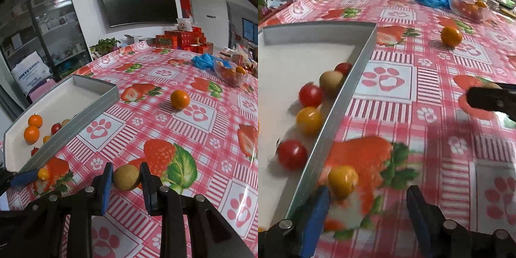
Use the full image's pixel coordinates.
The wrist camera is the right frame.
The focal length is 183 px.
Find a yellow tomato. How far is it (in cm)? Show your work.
Position in the image: (308, 120)
Edges: (302, 133), (316, 108)
Apparent size = √((316 − 302)² + (133 − 108)²) = 29 px
Physical size ≈ 2.4 cm
Depth = focal length × physical size / apparent size = 183 × 2.4 / 29 = 15.1 cm
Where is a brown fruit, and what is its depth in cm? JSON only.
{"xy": [330, 83], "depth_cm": 16.2}
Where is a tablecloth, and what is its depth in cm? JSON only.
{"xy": [455, 164], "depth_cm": 13.8}
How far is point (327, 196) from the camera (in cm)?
11.4
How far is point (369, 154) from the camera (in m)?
0.15
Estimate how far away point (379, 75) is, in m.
0.20
